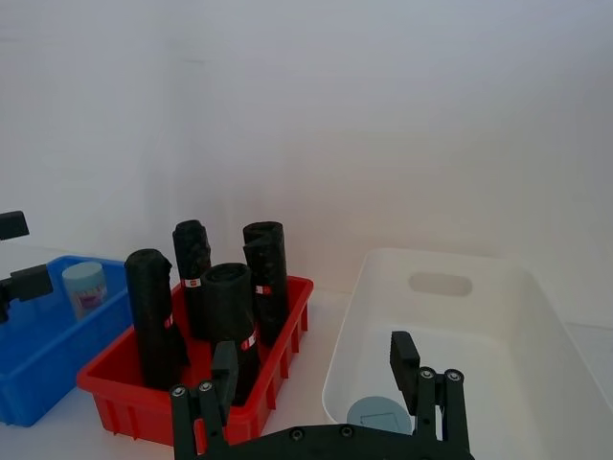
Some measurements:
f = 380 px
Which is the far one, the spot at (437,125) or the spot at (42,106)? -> the spot at (42,106)
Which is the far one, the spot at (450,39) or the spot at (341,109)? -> the spot at (341,109)
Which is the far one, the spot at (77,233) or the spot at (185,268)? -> the spot at (77,233)
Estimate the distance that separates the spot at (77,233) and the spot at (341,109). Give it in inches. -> approx. 22.3 inches
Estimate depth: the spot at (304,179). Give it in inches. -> approx. 22.0 inches
